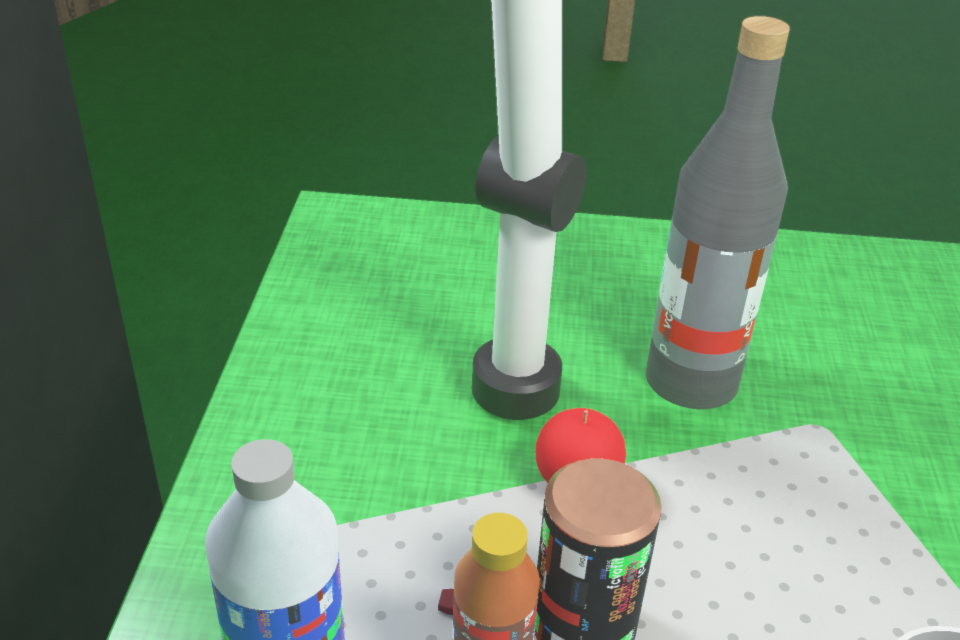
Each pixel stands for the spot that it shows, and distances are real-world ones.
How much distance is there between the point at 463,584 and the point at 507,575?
28 mm

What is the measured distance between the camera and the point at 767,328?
932mm

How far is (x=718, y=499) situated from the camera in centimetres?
77.2

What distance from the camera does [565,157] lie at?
71.1 cm

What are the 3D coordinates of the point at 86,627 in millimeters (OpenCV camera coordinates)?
(-439, 343, 1198)

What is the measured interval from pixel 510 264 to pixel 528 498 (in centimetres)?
16.7

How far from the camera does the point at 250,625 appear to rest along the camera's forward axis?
22.14 inches

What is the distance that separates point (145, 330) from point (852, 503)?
5.559 feet

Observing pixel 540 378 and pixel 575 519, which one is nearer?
pixel 575 519

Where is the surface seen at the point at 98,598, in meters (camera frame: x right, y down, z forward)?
(-0.435, 0.318, 1.226)

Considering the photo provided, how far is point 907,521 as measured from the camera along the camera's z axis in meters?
0.763

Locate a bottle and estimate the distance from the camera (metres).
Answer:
(496,583), 0.581 metres

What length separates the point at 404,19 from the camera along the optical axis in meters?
3.462

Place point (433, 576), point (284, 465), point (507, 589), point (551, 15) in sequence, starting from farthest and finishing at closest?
point (433, 576) > point (551, 15) > point (507, 589) > point (284, 465)

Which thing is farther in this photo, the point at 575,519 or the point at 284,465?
the point at 575,519

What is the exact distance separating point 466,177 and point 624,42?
0.850 metres

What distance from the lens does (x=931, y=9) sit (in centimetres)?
369.2

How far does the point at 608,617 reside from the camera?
0.623 meters
